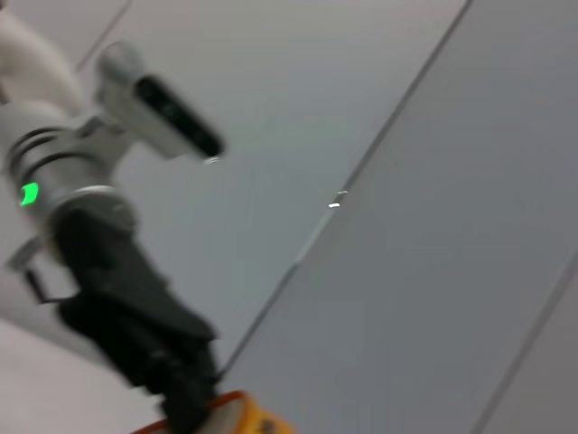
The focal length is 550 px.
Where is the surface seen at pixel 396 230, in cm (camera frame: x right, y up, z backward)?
(14.3, -1.7, -77.5)

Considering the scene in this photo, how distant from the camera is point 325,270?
2.715 ft

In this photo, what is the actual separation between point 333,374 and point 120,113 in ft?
1.64

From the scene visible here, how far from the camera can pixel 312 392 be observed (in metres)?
0.73

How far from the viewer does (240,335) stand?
0.87 meters

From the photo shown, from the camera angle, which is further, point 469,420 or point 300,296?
point 300,296

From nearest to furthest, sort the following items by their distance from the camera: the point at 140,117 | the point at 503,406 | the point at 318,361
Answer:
1. the point at 140,117
2. the point at 503,406
3. the point at 318,361

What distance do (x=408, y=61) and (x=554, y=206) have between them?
1.220 feet

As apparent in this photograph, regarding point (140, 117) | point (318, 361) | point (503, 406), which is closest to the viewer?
point (140, 117)

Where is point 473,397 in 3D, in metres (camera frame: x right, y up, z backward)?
(0.190, -0.191, -0.587)

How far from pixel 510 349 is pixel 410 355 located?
0.12m

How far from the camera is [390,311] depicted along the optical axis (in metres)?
0.71

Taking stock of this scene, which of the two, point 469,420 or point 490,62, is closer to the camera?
point 469,420

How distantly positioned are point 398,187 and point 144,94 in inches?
22.05

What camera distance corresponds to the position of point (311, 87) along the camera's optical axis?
2.745 feet

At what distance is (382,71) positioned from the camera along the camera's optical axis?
882mm

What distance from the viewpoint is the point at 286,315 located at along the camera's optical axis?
834mm

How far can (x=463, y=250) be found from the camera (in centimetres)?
68.4

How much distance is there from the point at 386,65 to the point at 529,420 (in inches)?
22.24

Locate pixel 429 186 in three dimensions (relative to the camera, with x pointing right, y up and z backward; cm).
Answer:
(19.0, 4.5, -77.5)

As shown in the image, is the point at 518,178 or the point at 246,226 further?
the point at 246,226

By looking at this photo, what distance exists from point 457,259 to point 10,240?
55.9cm

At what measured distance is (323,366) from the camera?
73.5 centimetres
